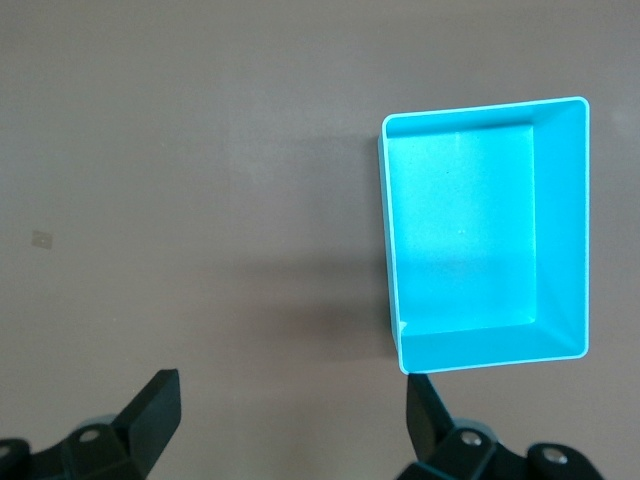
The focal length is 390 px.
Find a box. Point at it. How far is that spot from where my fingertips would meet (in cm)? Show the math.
Where the fingertips would meet: pixel (296, 382), depth: about 16.4 cm
Box: pixel (560, 230), depth: about 50.7 cm
Ahead = object depth - fingertip depth = 50.7 - 16.4 = 34.3 cm
Right of the fingertips: about 32.5 cm
Down from the fingertips: about -7.4 cm
Distance = sqrt(ahead^2 + right^2 + down^2) = sqrt(34.3^2 + 32.5^2 + (-7.4)^2) = 47.8 cm
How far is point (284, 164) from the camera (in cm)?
54.9
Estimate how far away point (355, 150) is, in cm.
54.7
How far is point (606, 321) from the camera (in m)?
0.59
